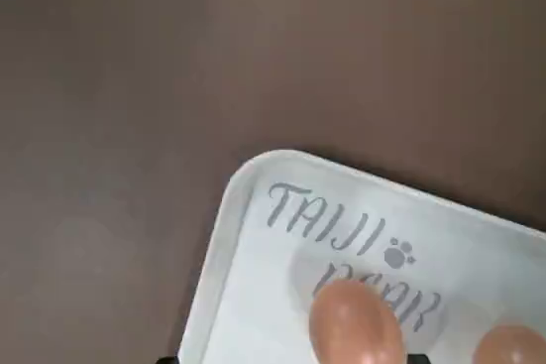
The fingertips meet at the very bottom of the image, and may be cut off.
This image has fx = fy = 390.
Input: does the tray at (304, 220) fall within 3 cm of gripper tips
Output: no
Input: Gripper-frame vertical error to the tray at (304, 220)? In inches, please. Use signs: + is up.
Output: 2.0
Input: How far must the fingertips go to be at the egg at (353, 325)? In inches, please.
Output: 1.2
